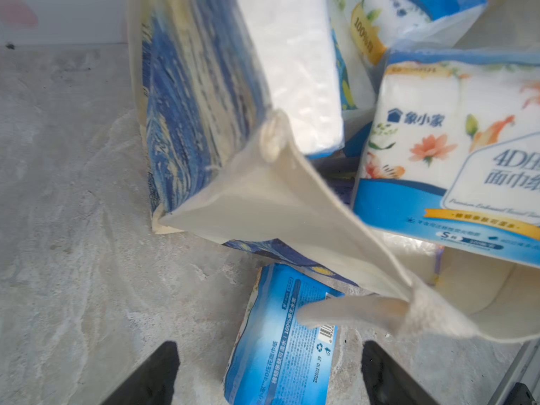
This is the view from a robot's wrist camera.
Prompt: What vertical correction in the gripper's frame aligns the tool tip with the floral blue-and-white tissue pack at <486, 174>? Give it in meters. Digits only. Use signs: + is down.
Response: -0.055

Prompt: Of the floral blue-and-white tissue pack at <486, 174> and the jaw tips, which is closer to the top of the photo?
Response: the floral blue-and-white tissue pack at <486, 174>

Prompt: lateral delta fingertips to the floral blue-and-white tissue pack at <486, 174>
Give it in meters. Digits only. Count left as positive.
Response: -0.100

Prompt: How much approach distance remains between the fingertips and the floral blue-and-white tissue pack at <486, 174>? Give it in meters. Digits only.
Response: 0.043

